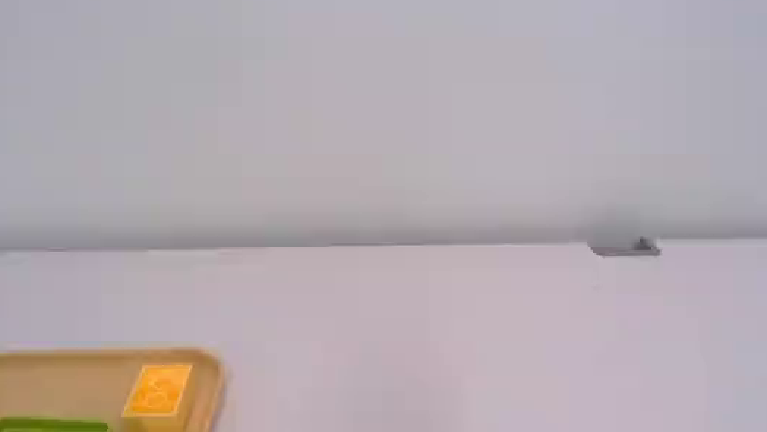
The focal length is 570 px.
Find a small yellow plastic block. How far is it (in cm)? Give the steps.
Position in the image: (158, 404)
Endpoints: (128, 400), (188, 400)
Size in pixels = 188 - 128 = 60 px
True size ≈ 3.6 cm
Depth = focal length * true size / size in pixels = 570 * 3.6 / 60 = 34.2 cm
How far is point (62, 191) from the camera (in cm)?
55.2
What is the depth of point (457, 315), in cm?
46.9
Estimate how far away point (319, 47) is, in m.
0.495
